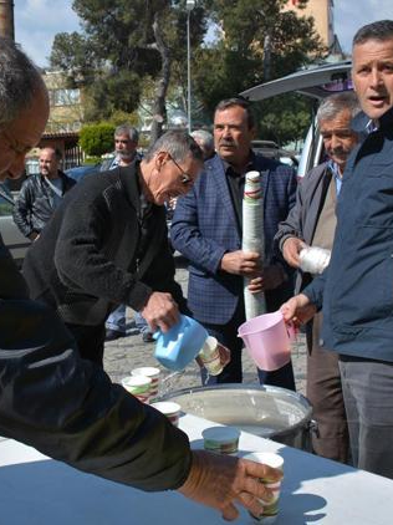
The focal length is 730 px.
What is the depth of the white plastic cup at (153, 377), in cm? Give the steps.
Edges: (130, 374), (162, 374)
Real size: about 11.1 cm
Apparent size = 162 - 130 = 32 px
Distance from the camera = focal length * real size / apparent size = 730 * 11.1 / 32 = 253.2 cm
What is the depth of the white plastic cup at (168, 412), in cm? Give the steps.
Edges: (152, 403), (177, 425)
Real size: about 9.9 cm
Apparent size = sqrt((177 - 152)^2 + (425 - 403)^2) = 33 px
Distance from the camera = focal length * real size / apparent size = 730 * 9.9 / 33 = 219.0 cm
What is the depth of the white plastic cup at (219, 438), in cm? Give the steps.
Edges: (201, 436), (240, 436)
Real size: about 10.3 cm
Apparent size = 240 - 201 = 39 px
Distance from the camera = focal length * real size / apparent size = 730 * 10.3 / 39 = 192.8 cm
